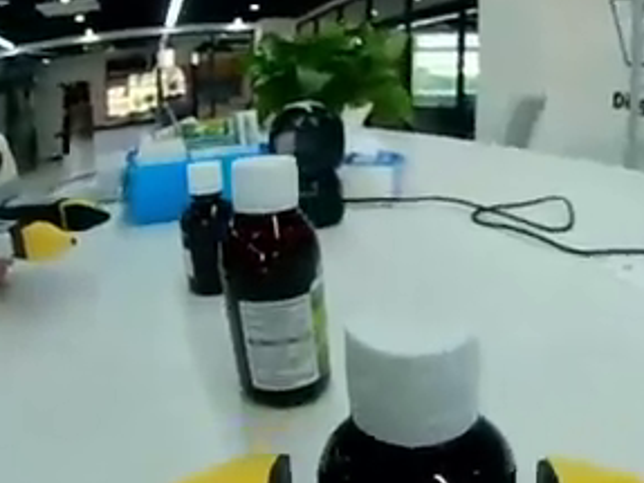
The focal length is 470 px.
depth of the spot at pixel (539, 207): 57.9 centimeters
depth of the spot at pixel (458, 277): 37.3 centimeters
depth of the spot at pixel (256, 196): 20.5 centimeters
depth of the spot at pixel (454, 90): 417.6 centimeters
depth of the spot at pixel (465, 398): 8.6 centimeters
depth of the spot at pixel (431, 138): 142.1 centimeters
